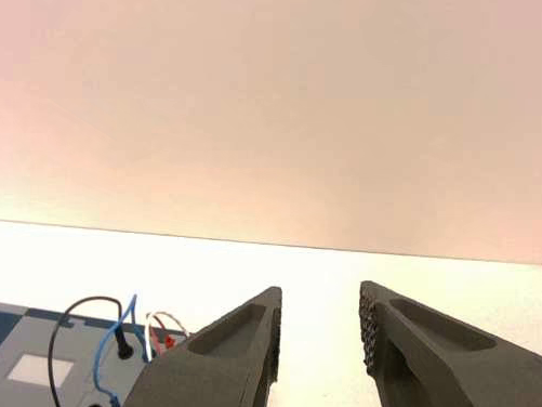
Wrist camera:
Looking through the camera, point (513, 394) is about 7 cm away.
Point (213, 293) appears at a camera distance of 56 cm.
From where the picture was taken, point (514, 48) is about 44 cm away.
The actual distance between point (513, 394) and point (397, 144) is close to 47 cm.
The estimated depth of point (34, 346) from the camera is 41 cm.
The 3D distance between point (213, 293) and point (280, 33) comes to 30 cm.
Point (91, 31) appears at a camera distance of 50 cm.
